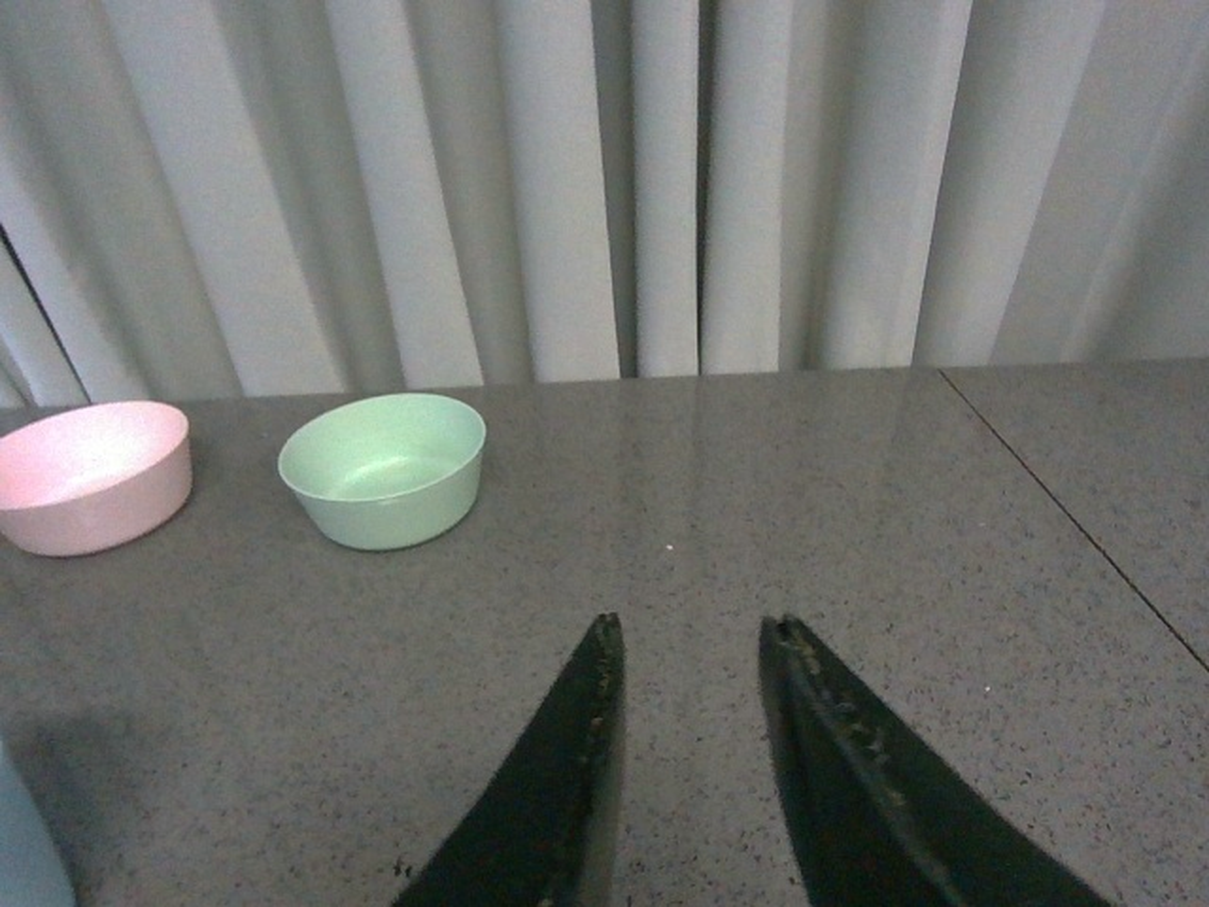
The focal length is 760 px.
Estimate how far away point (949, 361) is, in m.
0.61
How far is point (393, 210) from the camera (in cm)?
52.4
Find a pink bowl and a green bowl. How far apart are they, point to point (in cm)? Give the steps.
Pink bowl: pixel (85, 501), depth ≈ 40.6 cm
Green bowl: pixel (384, 471), depth ≈ 49.0 cm
Gap across the image ≈ 14.0 cm
Depth gap = 49.0 − 40.6 = 8.4 cm
Straight-line distance = √(gap across the image² + depth gap²) = √(14.0² + 8.4²) = 16.3 cm
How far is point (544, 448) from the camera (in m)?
0.52
